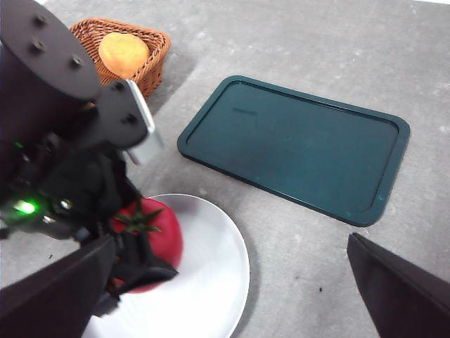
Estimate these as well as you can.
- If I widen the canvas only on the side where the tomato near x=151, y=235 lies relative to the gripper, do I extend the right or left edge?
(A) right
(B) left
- B
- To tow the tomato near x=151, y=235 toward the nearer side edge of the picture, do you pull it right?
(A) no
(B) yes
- A
